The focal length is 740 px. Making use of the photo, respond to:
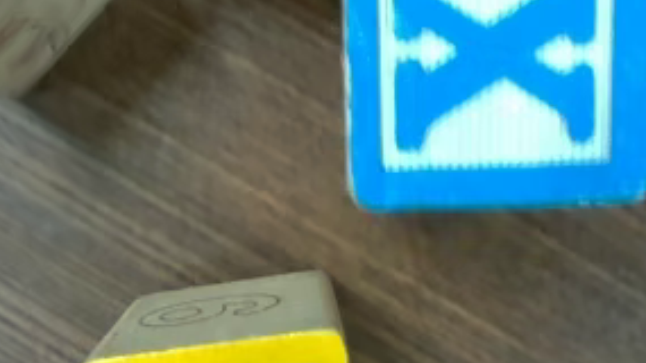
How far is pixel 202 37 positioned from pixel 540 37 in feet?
0.164

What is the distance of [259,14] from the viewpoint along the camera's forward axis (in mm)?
106

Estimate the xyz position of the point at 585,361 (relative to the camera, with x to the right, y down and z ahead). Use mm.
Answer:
(37, 26, 108)

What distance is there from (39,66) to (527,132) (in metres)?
0.068

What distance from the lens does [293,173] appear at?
4.24 inches

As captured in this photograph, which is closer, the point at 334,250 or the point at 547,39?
the point at 547,39

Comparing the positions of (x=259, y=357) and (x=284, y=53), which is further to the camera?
(x=284, y=53)

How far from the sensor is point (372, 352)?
109mm

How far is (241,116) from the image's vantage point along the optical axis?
0.352ft

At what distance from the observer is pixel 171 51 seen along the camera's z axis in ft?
0.352

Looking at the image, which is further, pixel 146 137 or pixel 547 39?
pixel 146 137

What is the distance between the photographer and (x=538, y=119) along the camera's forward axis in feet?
0.251

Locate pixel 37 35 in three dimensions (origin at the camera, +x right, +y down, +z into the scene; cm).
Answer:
(-3.8, -1.9, 9.5)

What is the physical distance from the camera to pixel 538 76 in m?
0.076

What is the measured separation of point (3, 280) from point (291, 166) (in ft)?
0.160

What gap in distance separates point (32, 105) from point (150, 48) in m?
0.020

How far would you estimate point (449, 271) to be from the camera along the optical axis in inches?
4.26

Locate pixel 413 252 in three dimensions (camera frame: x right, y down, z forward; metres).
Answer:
(0.013, 0.010, 0.108)

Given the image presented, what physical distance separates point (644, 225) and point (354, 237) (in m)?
0.040

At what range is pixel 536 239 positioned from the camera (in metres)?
0.107

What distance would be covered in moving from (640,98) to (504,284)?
0.131ft
